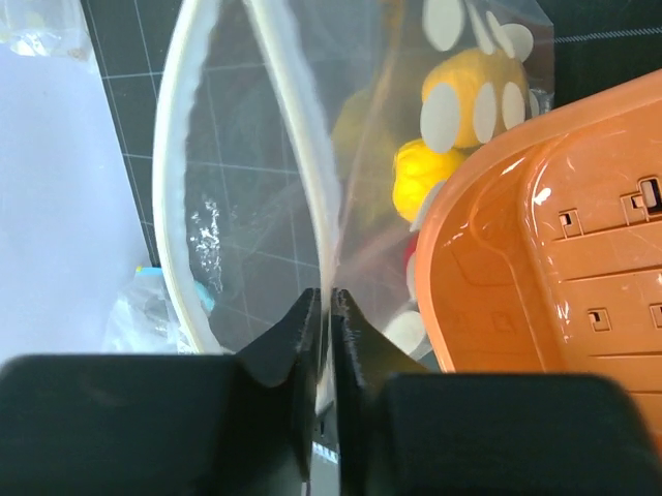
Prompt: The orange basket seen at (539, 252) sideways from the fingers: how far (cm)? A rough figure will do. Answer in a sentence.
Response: Relative to the jaws, the side-to-side position of the orange basket seen at (539, 252) is 15 centimetres to the right.

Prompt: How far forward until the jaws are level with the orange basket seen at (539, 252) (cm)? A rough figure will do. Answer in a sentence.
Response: Moving straight along its axis, the tool tip reaches the level of the orange basket seen at (539, 252) after 10 centimetres.

